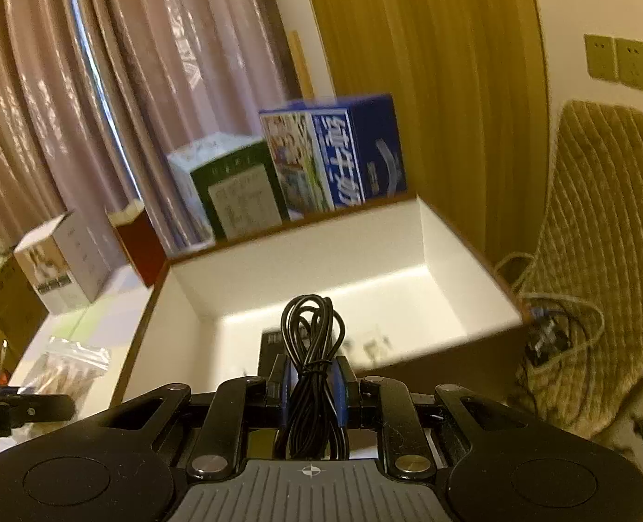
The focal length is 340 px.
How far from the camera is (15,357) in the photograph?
87.1cm

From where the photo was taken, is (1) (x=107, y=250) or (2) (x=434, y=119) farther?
(1) (x=107, y=250)

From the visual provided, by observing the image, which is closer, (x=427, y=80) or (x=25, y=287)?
(x=427, y=80)

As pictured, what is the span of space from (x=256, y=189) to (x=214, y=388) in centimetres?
29.9

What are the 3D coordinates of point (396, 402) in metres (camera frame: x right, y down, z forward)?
(0.019, 0.035, 0.080)

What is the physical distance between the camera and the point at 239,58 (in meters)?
1.225

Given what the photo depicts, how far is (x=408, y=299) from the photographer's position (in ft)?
1.435

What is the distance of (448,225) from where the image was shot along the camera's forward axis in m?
0.359

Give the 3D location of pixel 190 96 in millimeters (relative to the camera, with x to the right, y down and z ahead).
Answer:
(-528, -681, 1235)

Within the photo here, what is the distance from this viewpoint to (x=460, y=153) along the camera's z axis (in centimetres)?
67.9

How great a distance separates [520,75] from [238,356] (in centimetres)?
78.9

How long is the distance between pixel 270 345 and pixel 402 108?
0.512 metres

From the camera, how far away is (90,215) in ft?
4.604

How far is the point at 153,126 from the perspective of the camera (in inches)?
50.16

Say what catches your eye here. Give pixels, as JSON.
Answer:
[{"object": "bundled black cable", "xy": [311, 359]}]

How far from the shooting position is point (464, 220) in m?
0.764

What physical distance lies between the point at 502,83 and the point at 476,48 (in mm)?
99

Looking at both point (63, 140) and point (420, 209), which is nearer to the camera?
point (420, 209)
